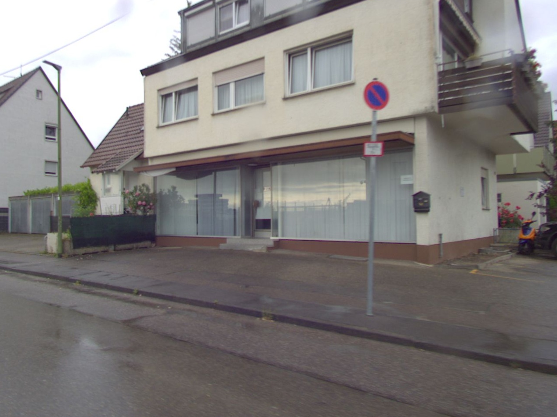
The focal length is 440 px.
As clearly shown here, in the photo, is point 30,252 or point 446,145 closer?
point 446,145

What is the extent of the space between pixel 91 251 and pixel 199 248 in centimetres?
363

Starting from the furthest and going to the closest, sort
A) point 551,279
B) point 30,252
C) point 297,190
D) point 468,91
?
point 30,252, point 297,190, point 468,91, point 551,279

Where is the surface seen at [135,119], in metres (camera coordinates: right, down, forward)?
(-8.01, -4.89, 23.62)

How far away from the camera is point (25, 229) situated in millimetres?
25792

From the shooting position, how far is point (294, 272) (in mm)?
9897

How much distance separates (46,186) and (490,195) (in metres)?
29.2

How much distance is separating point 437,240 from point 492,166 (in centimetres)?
753

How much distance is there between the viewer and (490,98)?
10.2 m

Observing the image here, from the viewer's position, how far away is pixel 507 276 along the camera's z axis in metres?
9.64

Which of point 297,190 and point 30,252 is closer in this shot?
point 297,190

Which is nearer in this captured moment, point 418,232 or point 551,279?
point 551,279

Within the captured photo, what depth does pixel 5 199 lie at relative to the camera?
28940mm

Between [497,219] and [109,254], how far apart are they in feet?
46.9

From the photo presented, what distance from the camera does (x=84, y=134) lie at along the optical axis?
3414cm

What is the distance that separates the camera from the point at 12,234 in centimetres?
2573

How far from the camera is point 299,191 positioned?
1320 centimetres

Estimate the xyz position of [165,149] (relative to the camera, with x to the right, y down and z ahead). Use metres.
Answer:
(-4.12, -2.10, 15.62)

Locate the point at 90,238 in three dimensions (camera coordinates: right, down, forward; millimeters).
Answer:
(-6239, 975, 13861)

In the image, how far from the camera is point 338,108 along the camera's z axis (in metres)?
11.9

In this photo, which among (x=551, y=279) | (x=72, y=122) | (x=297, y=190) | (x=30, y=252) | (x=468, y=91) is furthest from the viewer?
(x=72, y=122)

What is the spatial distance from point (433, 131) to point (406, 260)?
10.2ft

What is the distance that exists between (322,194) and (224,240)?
12.1 feet
